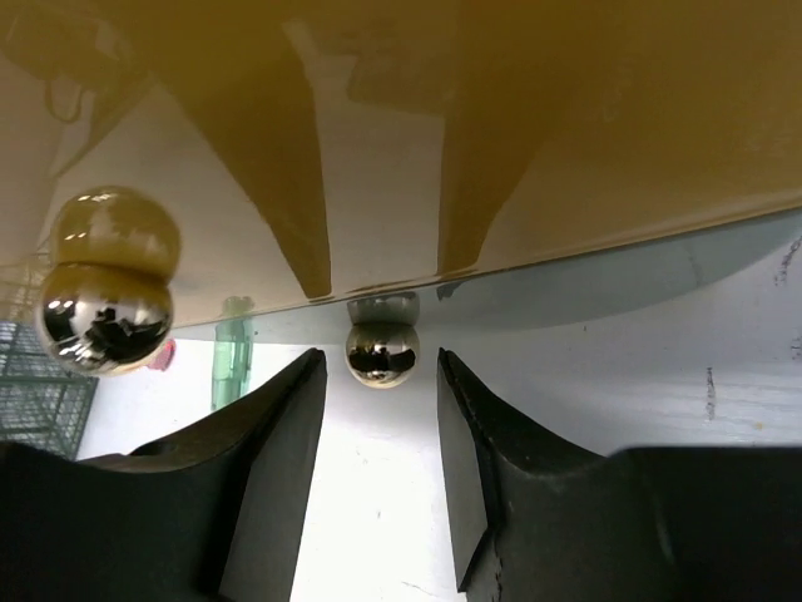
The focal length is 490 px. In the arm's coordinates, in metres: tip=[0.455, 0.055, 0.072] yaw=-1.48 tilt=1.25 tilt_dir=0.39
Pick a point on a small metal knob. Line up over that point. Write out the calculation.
Small metal knob: at (382, 353)
Spot straight below the gripper: (380, 362)
Gap right in the picture ≈ 0.004 m
Gap up in the picture ≈ 0.002 m
Picture right, in the arm's axes = (cos(yaw), sin(yaw)) = (cos(-1.48), sin(-1.48)) = (0.091, -0.996)
Picture up, in the arm's axes = (-sin(yaw), cos(yaw)) = (0.996, 0.091)
Move = gap right * picture right + gap up * picture up = 0.004 * (0.091, -0.996) + 0.002 * (0.996, 0.091) = (0.002, -0.004) m
New position = tip + move = (0.455, 0.055) + (0.002, -0.004) = (0.457, 0.051) m
Length of the move = sqrt(0.002^2 + (-0.004)^2) = 0.004 m
Already lined up (within 0.02 m)? 0.004 < 0.02, so yes
